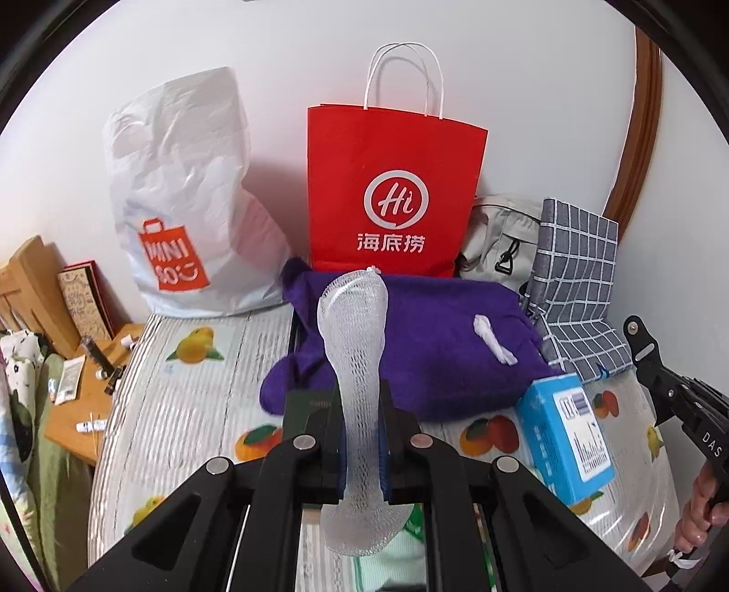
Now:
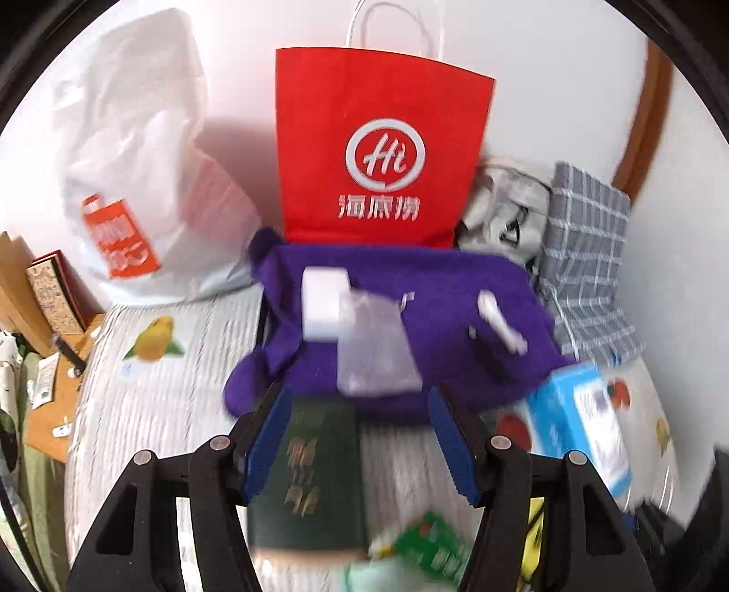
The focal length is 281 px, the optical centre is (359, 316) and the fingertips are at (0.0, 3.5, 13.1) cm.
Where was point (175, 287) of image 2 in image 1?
[216, 303]
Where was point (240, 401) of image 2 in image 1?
[274, 397]
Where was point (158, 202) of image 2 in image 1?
[212, 231]
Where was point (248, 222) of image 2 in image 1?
[281, 251]
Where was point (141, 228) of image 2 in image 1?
[195, 251]
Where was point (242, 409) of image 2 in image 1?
[276, 403]
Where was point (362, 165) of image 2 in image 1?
[377, 208]
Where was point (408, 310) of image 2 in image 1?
[415, 328]
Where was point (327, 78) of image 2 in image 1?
[349, 134]
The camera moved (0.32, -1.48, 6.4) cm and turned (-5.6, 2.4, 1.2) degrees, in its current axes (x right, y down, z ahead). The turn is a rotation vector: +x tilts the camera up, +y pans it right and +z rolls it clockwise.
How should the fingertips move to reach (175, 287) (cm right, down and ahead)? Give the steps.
Same point in image 1: (216, 303)
Lens distortion: too large to triangulate
Depth ~ 26.3 cm
Right of the camera ~ -20.6 cm
Down from the camera ~ -3.2 cm
Offset = (right, down, depth) - fingertips = (-20.6, -3.2, 26.3) - (0.0, 3.5, 13.1) = (-20.6, -6.7, 13.2) cm
Between the fingers? no
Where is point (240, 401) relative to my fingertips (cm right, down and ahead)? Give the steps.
Same point in image 1: (274, 397)
Lens distortion: too large to triangulate
Depth ~ 21.0 cm
Right of the camera ~ -9.9 cm
Down from the camera ~ 7.1 cm
Offset = (right, down, depth) - fingertips = (-9.9, 7.1, 21.0) - (0.0, 3.5, 13.1) = (-9.9, 3.6, 7.9) cm
Between the fingers? no
